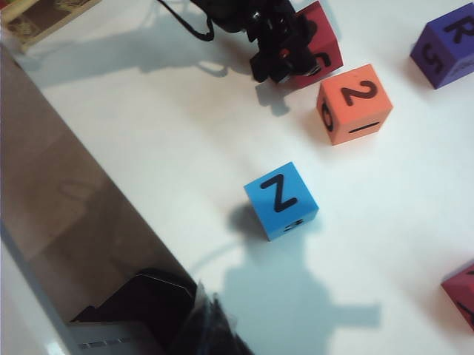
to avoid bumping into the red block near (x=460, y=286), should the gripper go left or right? left
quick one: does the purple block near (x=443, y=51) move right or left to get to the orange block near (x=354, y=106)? left
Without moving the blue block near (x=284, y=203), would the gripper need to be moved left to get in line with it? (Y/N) N.
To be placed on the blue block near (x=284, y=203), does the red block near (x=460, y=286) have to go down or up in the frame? up
